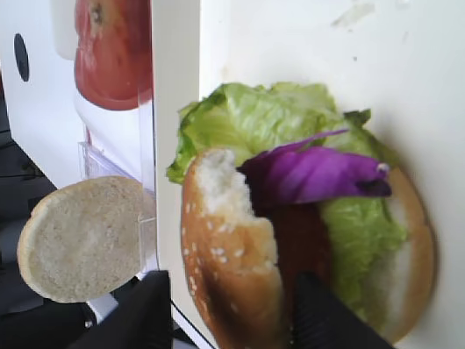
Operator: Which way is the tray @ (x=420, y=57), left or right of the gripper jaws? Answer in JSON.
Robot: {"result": "right"}
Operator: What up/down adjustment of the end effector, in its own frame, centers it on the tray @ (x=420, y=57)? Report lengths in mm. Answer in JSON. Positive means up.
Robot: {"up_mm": 62}
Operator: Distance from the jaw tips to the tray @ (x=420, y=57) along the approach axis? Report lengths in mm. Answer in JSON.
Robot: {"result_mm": 41}
